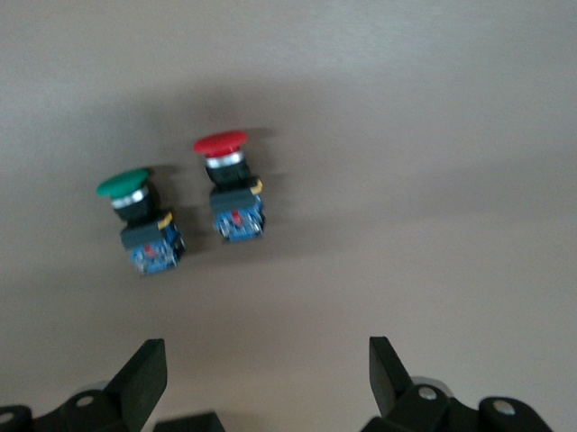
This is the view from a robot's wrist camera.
In which direction and by how much should the end effector translate sideways to align with the green-capped button? Use inches.
4.3 inches left
Where along the depth axis is the green-capped button, counting from the camera? Use inches.
10.0 inches
